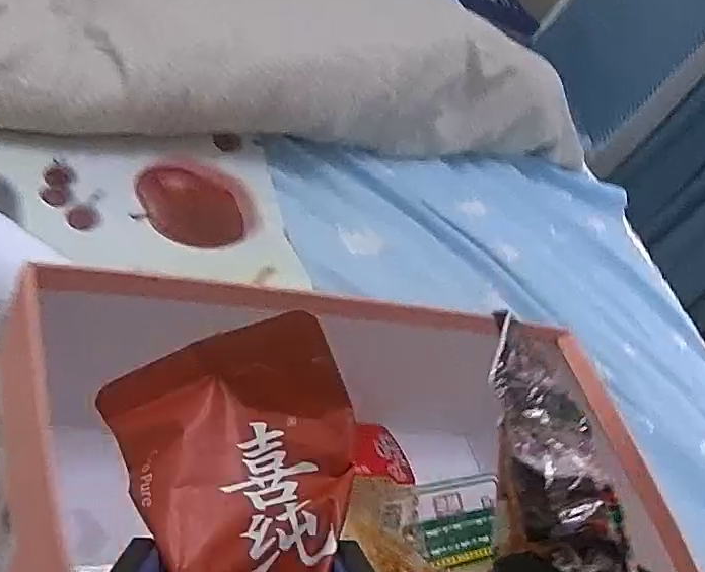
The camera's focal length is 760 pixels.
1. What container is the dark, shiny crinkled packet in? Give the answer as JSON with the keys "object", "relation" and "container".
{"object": "dark shiny crinkled packet", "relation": "in", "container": "open pink box"}
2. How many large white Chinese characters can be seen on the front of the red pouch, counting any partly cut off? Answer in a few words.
Two characters
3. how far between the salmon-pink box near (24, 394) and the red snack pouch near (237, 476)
13.4 cm
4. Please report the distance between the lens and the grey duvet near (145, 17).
53.6 cm
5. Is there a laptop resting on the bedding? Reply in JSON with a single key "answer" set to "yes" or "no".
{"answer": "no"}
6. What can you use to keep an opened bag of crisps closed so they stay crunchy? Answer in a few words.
A bag clip or clothes peg
